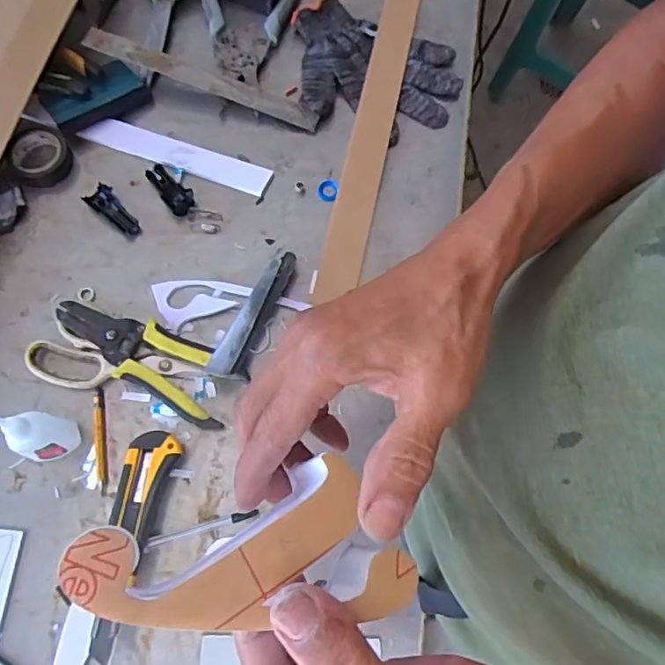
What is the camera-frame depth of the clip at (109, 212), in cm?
55.6
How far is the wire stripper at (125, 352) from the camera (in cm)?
50.3
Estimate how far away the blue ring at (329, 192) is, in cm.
57.2
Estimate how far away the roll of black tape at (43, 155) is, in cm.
56.1
